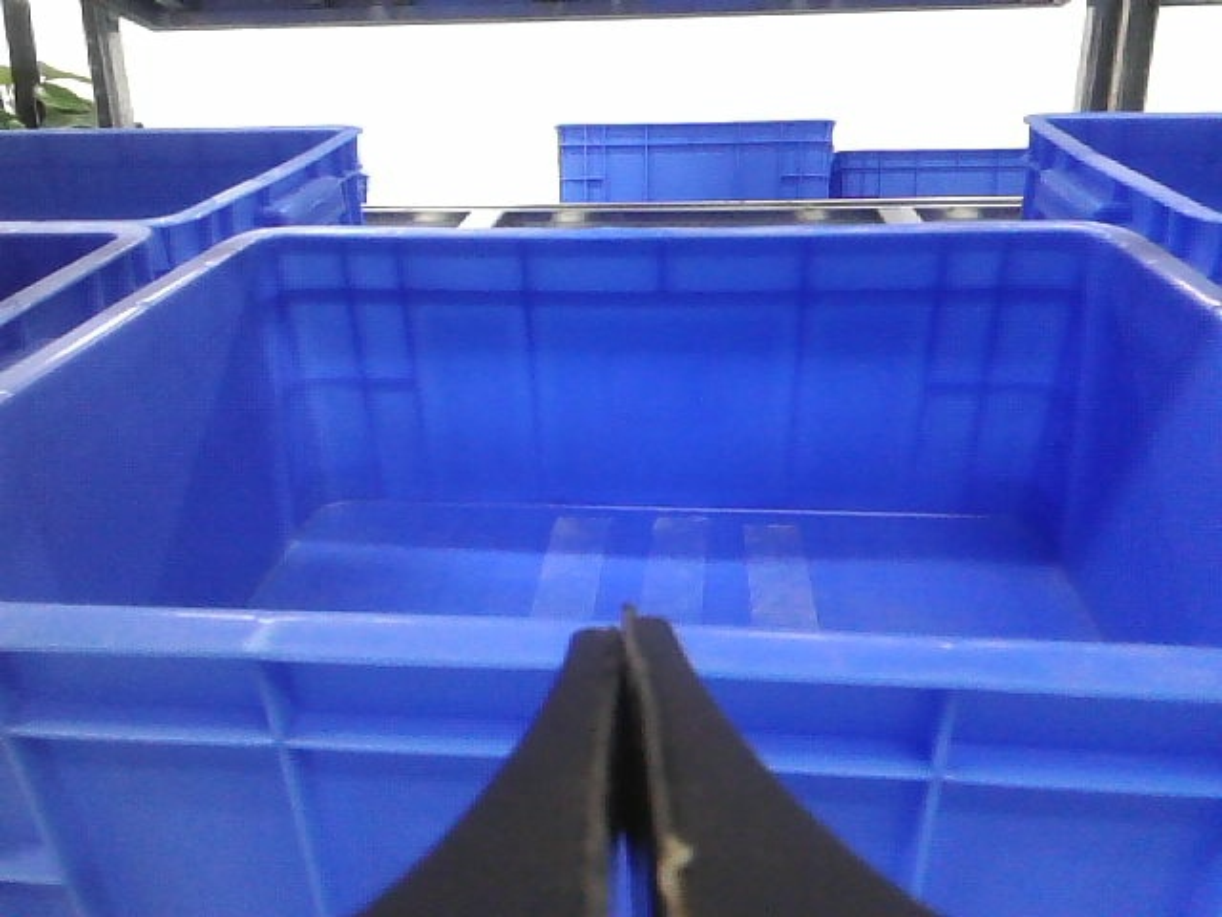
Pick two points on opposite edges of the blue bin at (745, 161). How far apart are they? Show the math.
Actual span ≈ 42.0 cm
Edges: (560, 164), (831, 159)
Apparent span = √((831 - 560)² + (164 - 159)²) = 271 px
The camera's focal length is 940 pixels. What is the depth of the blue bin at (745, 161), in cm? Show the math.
Depth = focal length · actual span / apparent span = 940 · 42.0 / 271 = 145.7 cm
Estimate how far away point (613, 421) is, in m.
0.507
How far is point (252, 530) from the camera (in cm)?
47.1
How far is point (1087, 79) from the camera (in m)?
1.884
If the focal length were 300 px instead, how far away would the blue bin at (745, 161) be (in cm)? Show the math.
Depth = focal length · actual span / apparent span = 300 · 42.0 / 271 = 46.5 cm
